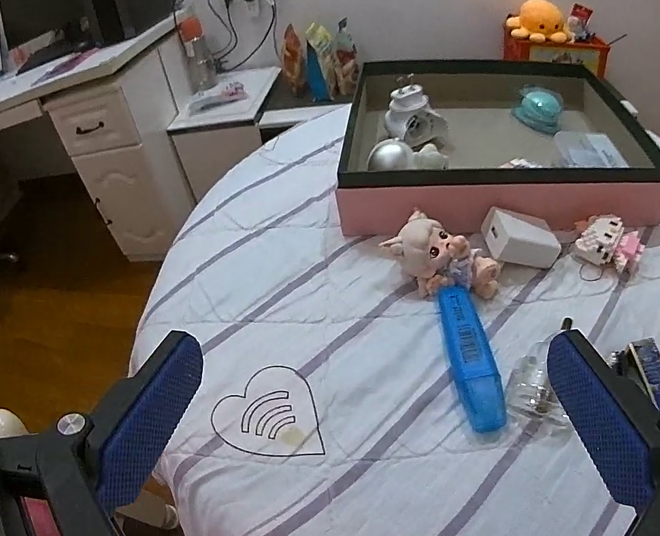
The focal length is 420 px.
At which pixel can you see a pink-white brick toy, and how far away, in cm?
(609, 243), 25.2 cm

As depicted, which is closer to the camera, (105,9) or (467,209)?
(467,209)

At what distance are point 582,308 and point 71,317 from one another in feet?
5.05

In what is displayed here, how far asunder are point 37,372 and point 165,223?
0.72 metres

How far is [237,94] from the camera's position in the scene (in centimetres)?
118.0

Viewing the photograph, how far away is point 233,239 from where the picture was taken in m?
0.35

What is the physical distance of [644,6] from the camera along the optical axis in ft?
3.22

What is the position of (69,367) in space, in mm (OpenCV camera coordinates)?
(-854, 350, 1161)

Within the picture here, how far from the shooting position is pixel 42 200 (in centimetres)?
191.0

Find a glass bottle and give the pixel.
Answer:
(533, 389)

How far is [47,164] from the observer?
1.87m

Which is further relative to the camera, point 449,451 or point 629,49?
point 629,49

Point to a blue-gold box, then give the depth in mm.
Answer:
(649, 371), 193 mm

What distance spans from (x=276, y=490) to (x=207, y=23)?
58.75 inches

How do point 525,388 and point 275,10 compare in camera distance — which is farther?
point 275,10

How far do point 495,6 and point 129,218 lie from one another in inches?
55.81

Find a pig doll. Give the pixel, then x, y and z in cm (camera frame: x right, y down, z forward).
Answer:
(441, 255), at (7.4, -0.8, 27.2)

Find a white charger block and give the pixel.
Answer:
(520, 237)

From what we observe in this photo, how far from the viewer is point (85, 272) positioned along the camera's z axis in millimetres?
1455

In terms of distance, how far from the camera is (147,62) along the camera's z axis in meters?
1.04

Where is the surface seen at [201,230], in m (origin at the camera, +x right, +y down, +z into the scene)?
(-0.116, -0.031, 0.363)

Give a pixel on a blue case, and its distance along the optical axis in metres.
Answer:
(472, 361), 0.228 metres

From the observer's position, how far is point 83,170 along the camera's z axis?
3.708ft
